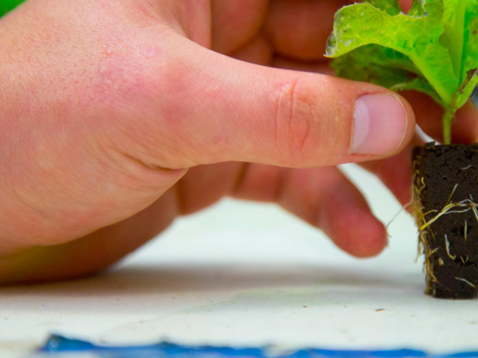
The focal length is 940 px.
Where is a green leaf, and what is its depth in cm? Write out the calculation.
Position in the image: (396, 40)
Endpoints: (336, 19), (451, 61)
Span in the image = sqrt((451 - 336)**2 + (61 - 19)**2) = 122 px
Real span ~ 3.1 cm
Depth = focal length * real span / span in the image = 940 * 3.1 / 122 = 23.9 cm
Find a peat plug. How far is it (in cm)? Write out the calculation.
Position in the image: (457, 215)
Endpoints: (454, 297), (459, 144)
Span in the image = sqrt((459 - 454)**2 + (297 - 144)**2) = 153 px
Real span ~ 4.1 cm
Depth = focal length * real span / span in the image = 940 * 4.1 / 153 = 25.2 cm
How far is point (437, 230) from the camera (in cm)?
24.9
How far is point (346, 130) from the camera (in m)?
0.239
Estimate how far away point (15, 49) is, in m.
0.244
